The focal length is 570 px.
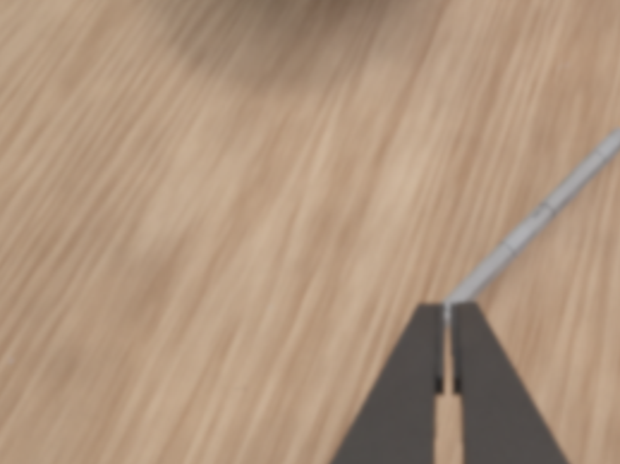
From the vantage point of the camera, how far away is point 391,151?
0.238 meters

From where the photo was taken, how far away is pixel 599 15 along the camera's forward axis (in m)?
0.245

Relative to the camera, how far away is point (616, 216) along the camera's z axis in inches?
8.33

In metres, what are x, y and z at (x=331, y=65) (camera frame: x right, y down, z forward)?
(0.012, -0.076, 0.258)

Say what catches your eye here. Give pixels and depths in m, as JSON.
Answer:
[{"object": "pencil", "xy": [539, 216], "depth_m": 0.209}]

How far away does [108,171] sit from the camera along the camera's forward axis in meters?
0.256

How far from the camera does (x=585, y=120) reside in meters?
0.228

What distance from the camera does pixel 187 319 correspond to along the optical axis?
0.752ft

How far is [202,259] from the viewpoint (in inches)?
9.30

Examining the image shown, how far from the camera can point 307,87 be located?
0.839 ft
